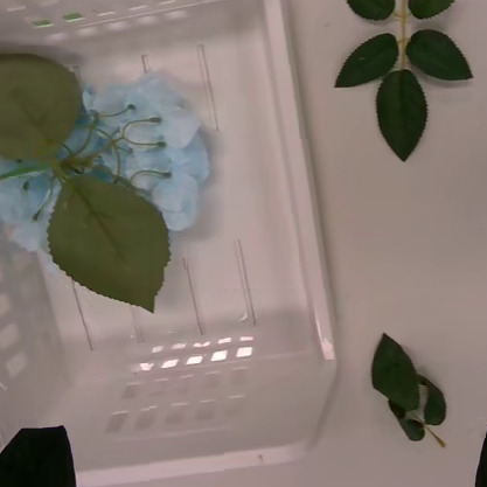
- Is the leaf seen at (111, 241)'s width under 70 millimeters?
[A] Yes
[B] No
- B
